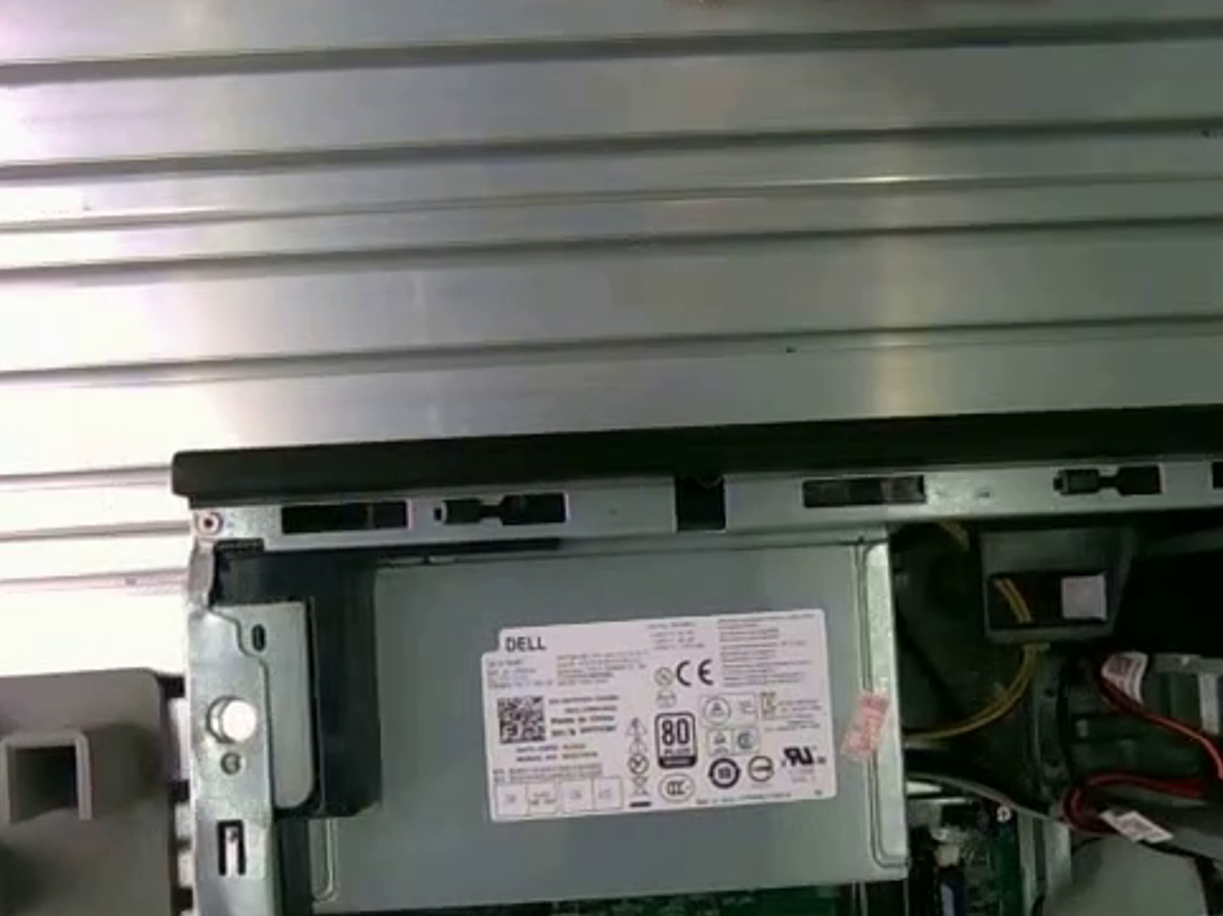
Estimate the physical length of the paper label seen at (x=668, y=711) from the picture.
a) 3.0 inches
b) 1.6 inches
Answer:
a)
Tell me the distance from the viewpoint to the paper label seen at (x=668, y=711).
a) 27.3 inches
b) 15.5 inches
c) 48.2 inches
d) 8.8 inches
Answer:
d)
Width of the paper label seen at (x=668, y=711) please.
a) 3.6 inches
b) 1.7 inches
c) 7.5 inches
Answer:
b)
